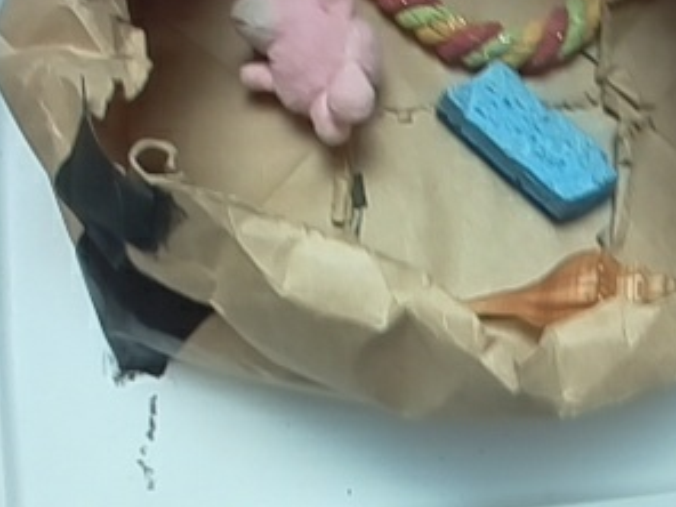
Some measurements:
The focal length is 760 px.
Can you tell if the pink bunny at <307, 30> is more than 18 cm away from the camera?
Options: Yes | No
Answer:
Yes
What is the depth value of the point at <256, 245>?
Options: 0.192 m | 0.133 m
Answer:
0.192 m
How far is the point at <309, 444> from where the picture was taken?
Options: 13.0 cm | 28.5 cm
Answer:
28.5 cm
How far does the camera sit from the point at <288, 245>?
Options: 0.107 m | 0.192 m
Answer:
0.192 m
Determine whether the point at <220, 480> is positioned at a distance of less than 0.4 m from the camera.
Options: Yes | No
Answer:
Yes
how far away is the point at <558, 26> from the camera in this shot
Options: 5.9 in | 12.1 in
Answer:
12.1 in
